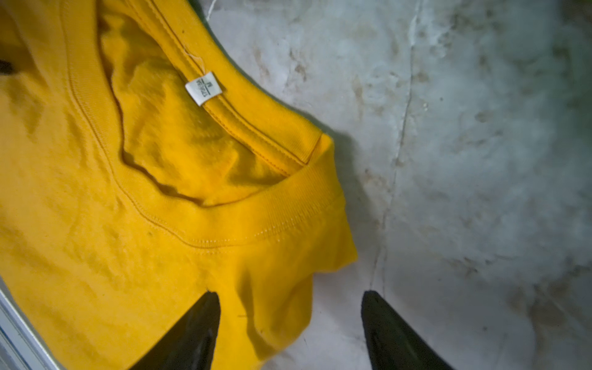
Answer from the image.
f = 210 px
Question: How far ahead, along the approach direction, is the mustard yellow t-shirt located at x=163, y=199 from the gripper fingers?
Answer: approx. 3.9 centimeters

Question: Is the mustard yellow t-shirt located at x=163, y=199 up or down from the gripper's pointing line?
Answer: up

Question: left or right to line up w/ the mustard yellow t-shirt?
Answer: left

